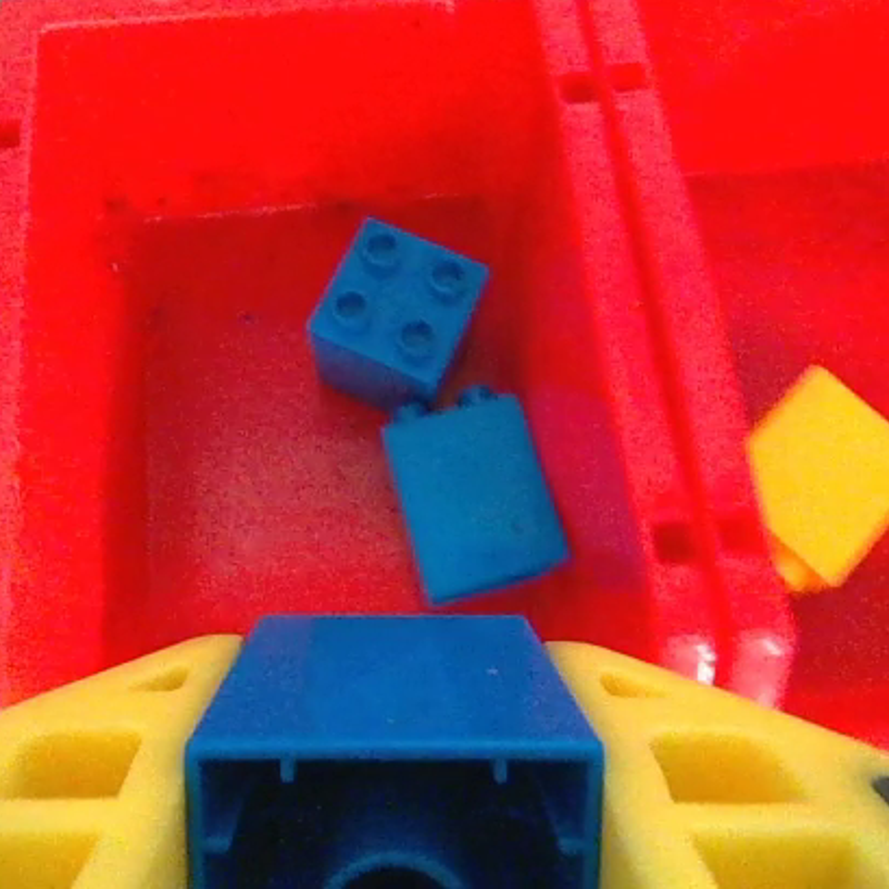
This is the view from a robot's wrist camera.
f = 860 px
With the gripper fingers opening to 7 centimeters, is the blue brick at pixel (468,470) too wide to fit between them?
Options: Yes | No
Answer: No
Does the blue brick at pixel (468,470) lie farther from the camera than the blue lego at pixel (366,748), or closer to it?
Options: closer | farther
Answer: farther
